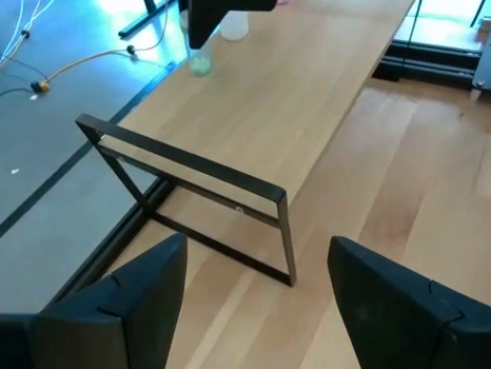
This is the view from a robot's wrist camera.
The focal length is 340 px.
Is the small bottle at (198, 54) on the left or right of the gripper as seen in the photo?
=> Left!
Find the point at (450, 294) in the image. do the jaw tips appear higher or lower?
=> The jaw tips are higher in the image.
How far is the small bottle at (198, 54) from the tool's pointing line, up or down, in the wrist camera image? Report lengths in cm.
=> A correction of 7.1 cm up.
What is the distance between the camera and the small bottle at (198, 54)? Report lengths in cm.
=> It's 36.5 cm away.
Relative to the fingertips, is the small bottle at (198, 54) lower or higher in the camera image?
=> In the camera image, the small bottle at (198, 54) appears higher than the fingertips.
